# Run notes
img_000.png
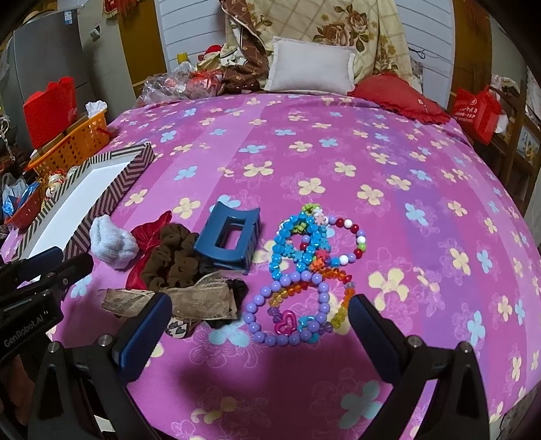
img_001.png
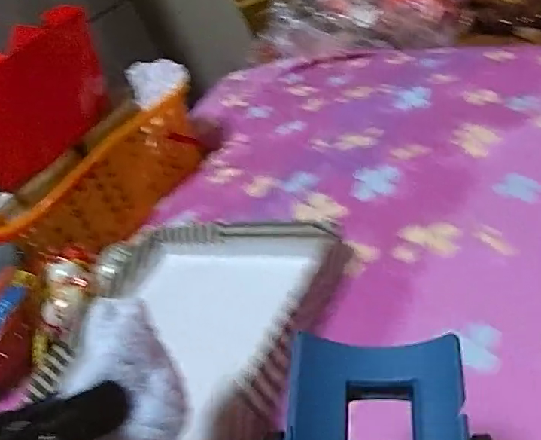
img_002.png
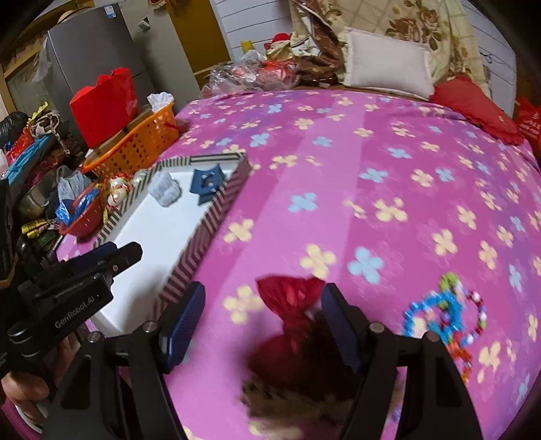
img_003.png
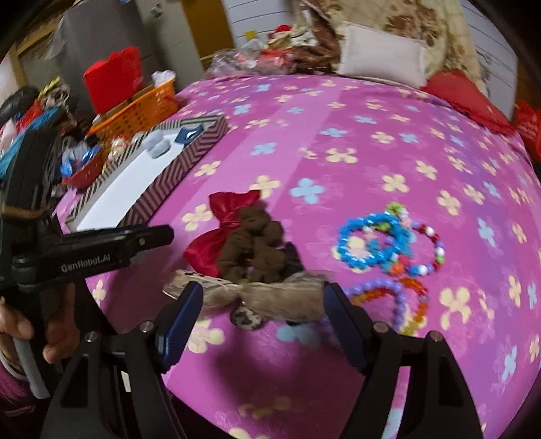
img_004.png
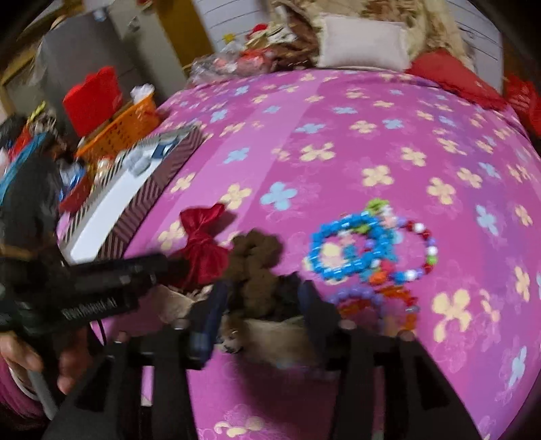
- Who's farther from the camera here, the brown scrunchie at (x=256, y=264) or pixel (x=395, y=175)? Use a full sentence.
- Of the brown scrunchie at (x=256, y=264) and pixel (x=395, y=175), the one sitting further away is pixel (x=395, y=175).
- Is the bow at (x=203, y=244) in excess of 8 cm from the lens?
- yes
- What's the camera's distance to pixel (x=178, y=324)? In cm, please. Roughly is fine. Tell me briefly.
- In camera coordinates, pixel (x=178, y=324) has a depth of 8 cm.
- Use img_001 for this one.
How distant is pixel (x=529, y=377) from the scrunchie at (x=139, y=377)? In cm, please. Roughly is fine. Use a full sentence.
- Pixel (x=529, y=377) lies at a distance from the scrunchie at (x=139, y=377) of about 20 cm.
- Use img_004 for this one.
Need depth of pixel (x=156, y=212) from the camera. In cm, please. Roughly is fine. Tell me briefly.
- The range from the camera to pixel (x=156, y=212) is 27 cm.
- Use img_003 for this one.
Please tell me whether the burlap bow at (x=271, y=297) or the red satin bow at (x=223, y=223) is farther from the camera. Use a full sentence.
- For the burlap bow at (x=271, y=297) versus the red satin bow at (x=223, y=223), the deeper object is the red satin bow.
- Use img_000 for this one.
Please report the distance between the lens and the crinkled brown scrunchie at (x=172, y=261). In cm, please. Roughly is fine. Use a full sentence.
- The distance from the camera to the crinkled brown scrunchie at (x=172, y=261) is 17 cm.
